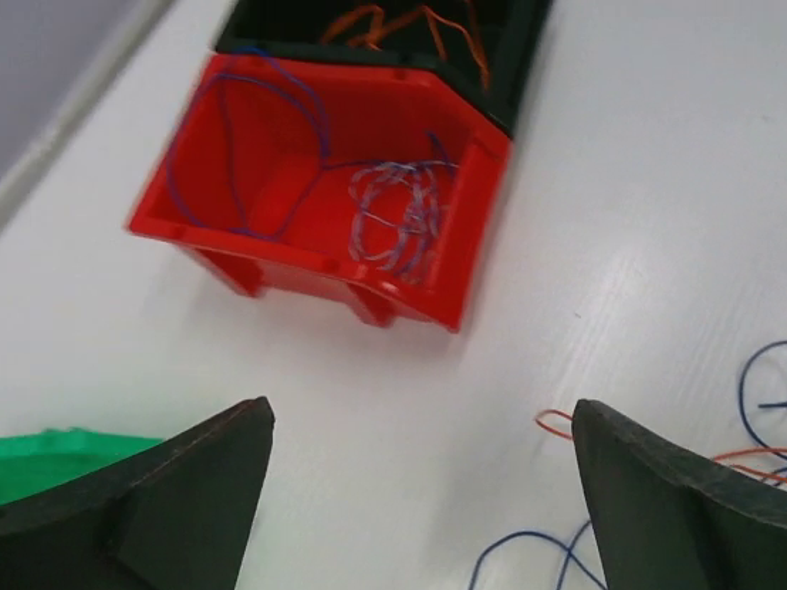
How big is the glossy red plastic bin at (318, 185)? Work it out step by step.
Real size ~ 17.9 cm
Edge pixels: (173, 145), (488, 218)
Apparent size = sqrt((488 - 173)**2 + (218 - 145)**2) = 323 px
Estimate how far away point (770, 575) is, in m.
0.063
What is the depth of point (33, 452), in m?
0.261
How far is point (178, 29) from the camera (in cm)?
45.1
